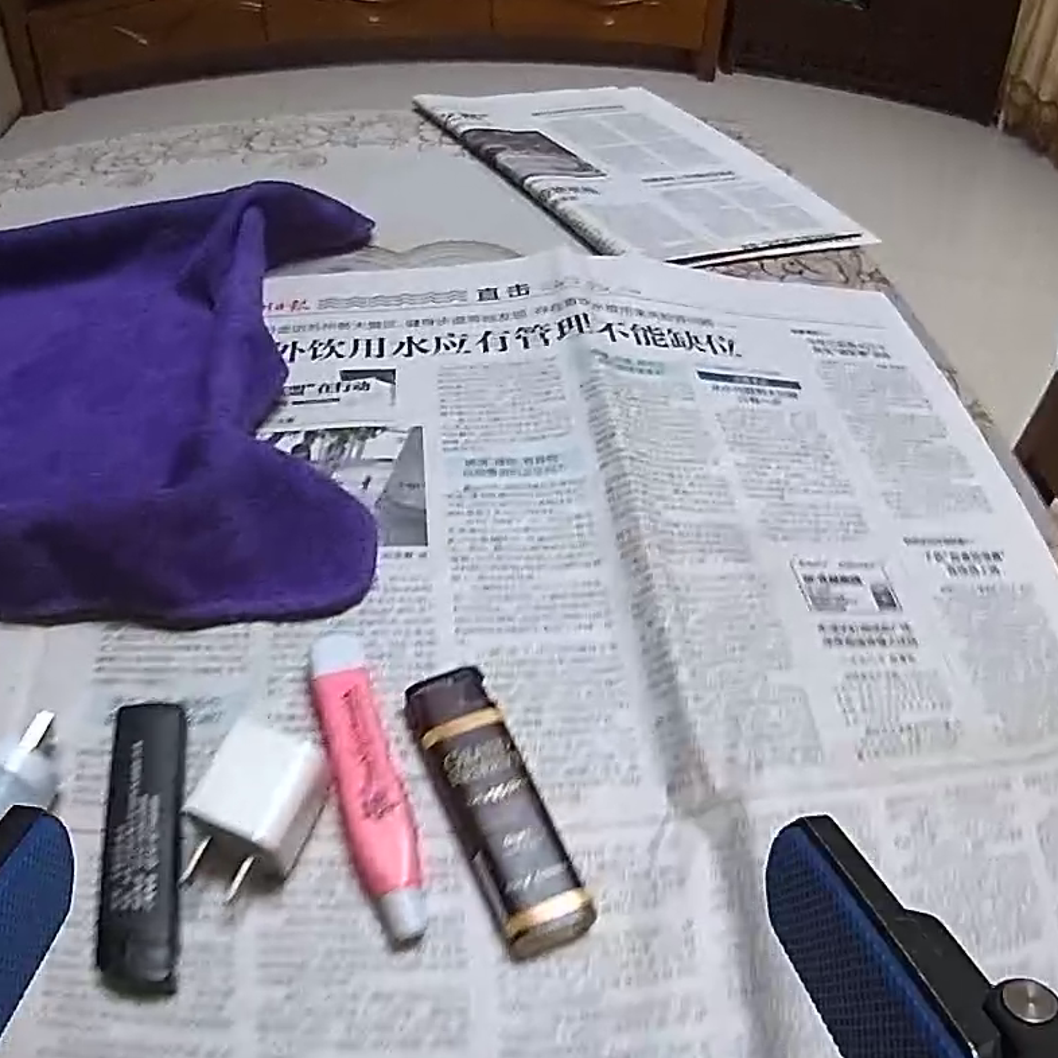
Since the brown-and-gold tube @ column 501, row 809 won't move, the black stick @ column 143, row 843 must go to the right in the image to meet it.
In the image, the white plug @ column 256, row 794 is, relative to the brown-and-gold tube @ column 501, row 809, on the left.
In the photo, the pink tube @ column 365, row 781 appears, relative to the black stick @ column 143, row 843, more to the right.
